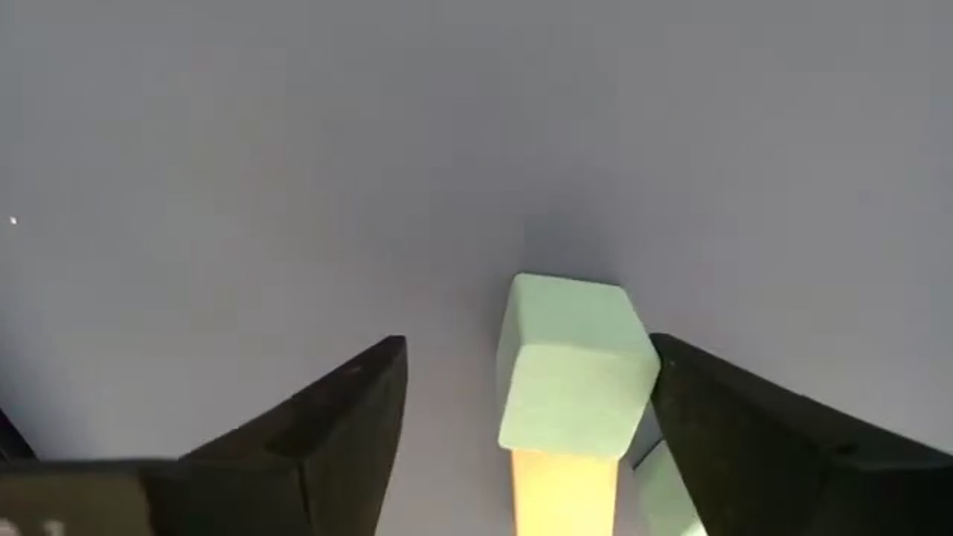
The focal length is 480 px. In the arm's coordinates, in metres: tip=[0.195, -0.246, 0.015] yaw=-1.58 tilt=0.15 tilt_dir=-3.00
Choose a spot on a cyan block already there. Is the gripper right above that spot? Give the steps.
Cyan block already there: at (577, 359)
Where the gripper would land: (525, 356)
Offset right in the image ~ 0.008 m
Offset up in the image ~ 0.009 m
Image right, in the arm's axes = (cos(yaw), sin(yaw)) = (cos(-1.58), sin(-1.58)) = (-0.009, -1.000)
Image up, in the arm's axes = (-sin(yaw), cos(yaw)) = (1.000, -0.009)
Move = offset right * image right + offset up * image up = 0.008 * (-0.009, -1.000) + 0.009 * (1.000, -0.009) = (0.009, -0.008) m
Target = tip + move = (0.195, -0.246) + (0.009, -0.008) = (0.204, -0.254) m
Length of the move = sqrt(0.009**2 + (-0.008)**2) = 0.012 m
Lined up (within 0.02 m)? 0.012 < 0.02, so yes
